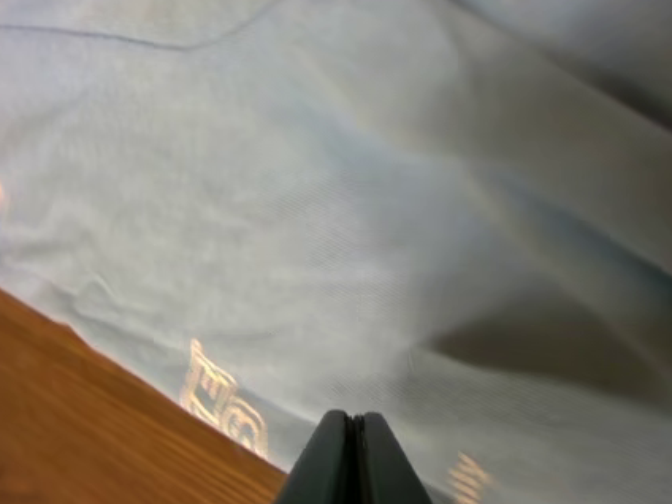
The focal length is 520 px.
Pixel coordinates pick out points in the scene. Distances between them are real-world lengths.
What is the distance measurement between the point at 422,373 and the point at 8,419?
0.23 m

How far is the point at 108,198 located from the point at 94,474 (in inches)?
4.97

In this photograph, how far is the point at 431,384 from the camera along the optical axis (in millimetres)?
118

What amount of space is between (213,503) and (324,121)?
0.14 m

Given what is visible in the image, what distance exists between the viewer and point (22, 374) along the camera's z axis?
23.7 centimetres

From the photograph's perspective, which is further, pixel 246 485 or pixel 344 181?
pixel 246 485

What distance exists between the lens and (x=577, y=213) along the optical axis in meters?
0.09

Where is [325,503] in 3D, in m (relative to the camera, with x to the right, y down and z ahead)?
(-0.001, 0.030, 0.061)

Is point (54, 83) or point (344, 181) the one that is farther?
point (54, 83)

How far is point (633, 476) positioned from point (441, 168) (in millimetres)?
72

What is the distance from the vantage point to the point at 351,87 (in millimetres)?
114

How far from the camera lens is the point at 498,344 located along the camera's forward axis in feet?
0.35

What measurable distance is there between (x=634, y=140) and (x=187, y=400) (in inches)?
5.85

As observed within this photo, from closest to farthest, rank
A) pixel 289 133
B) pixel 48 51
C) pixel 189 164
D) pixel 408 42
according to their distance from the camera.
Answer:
pixel 408 42 < pixel 289 133 < pixel 189 164 < pixel 48 51

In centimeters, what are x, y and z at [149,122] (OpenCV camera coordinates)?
(-5.5, -3.8, 15.3)

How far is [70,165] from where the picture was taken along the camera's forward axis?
176 mm

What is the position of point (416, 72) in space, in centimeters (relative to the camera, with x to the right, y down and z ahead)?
(1.7, -3.7, 10.6)

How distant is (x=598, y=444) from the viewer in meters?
0.10

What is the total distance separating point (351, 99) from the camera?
11.4 cm

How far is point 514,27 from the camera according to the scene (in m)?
0.10

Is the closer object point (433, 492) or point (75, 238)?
point (433, 492)

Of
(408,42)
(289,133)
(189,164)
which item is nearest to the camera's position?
(408,42)

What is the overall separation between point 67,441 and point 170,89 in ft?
0.55
